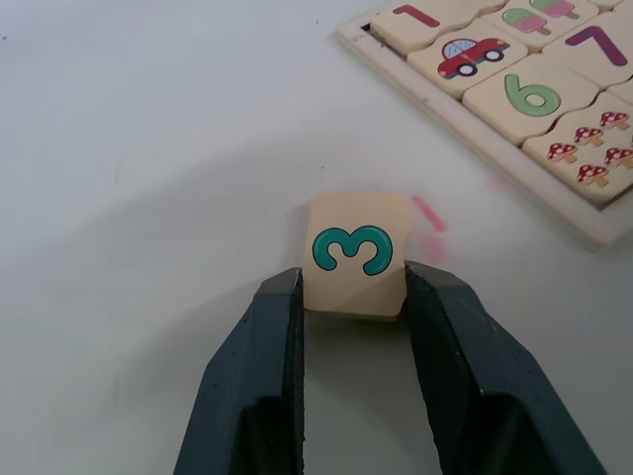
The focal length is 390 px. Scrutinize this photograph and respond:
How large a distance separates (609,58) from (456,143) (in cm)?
6.2

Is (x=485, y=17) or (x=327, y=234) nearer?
(x=327, y=234)

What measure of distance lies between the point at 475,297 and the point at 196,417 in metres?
0.054

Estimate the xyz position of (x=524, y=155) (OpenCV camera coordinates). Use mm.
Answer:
(64, -25, 121)

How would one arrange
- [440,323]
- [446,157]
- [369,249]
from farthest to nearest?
[446,157]
[369,249]
[440,323]

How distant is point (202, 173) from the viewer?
14.0 centimetres

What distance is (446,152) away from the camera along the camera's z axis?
0.429 feet

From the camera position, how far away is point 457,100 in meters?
0.139

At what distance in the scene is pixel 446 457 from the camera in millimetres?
71

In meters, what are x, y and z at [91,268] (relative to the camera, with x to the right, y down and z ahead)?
(-0.075, 0.011, 0.125)

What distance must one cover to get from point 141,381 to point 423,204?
9.6 cm

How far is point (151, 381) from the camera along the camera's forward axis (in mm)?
103

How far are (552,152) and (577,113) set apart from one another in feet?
0.065

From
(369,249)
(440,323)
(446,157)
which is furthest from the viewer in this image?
(446,157)

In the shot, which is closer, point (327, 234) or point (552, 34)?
point (327, 234)

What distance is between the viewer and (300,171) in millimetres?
134

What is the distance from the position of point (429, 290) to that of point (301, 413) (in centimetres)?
3.6

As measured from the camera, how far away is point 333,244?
102 millimetres

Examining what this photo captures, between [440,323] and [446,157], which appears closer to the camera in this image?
[440,323]

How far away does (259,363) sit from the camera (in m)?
0.064

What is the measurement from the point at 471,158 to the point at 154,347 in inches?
4.49

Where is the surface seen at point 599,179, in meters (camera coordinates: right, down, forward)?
(0.081, -0.016, 0.110)

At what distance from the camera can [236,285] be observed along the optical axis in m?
0.116
